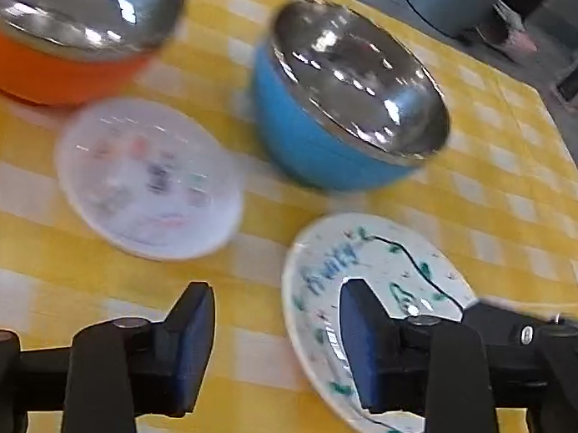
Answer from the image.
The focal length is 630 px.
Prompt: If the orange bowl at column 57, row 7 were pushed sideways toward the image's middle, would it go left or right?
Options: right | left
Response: right

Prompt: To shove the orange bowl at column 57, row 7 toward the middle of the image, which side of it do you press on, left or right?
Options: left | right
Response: left

